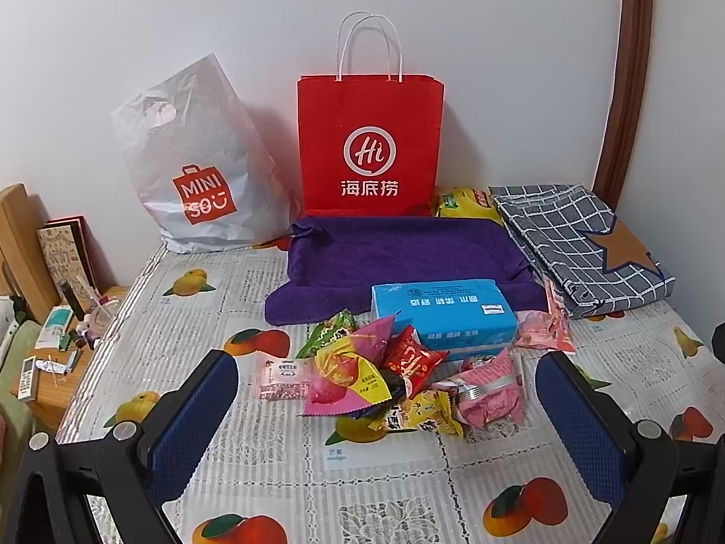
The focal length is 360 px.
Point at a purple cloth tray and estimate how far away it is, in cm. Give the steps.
Pixel: (405, 255)
Edges: (286, 272), (525, 258)
Size in the image = √((525 − 286)² + (272 − 258)²) = 239 px
True size ≈ 34.9 cm
Distance = focal length × true size ÷ size in the image = 360 × 34.9 ÷ 239 = 52.6 cm
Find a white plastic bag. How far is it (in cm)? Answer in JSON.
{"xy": [199, 173], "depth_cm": 48.5}
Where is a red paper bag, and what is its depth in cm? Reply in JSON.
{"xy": [370, 146], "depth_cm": 55.7}
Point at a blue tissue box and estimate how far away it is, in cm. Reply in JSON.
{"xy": [443, 314], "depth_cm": 37.7}
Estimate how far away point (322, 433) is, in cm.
30.3
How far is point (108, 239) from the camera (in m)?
0.666
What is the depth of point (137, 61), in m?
0.483
